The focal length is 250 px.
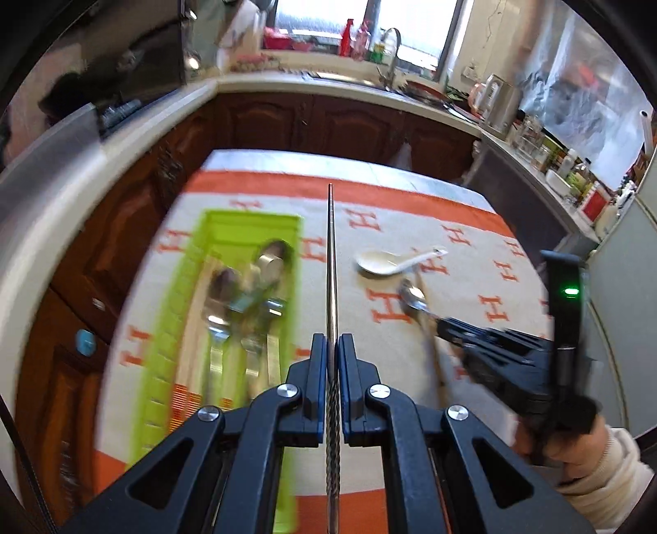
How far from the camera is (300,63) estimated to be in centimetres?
96.5

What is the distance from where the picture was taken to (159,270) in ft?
0.832

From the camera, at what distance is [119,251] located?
0.332 meters

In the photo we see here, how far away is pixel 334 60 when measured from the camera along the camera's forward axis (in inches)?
38.45

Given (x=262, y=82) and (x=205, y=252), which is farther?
(x=262, y=82)

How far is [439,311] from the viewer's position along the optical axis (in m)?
0.288

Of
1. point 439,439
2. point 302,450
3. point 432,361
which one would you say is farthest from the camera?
point 432,361

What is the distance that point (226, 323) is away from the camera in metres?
0.218

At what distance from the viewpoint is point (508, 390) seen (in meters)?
0.117

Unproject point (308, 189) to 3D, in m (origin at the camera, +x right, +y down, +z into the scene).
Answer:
(-0.031, -0.146, 0.398)

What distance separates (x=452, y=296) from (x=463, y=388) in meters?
0.126

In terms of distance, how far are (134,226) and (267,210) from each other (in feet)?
0.945

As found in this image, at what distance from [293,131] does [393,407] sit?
0.960 m

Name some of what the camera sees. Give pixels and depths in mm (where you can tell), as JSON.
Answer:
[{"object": "long metal chopstick", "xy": [331, 262]}, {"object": "green utensil tray", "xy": [181, 287], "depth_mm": 212}]

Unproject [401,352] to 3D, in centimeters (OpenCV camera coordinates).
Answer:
(7.8, 7.7, 24.7)

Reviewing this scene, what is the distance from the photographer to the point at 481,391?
0.227 metres

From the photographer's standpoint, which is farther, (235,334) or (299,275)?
(299,275)

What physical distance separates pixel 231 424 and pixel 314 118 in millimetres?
954
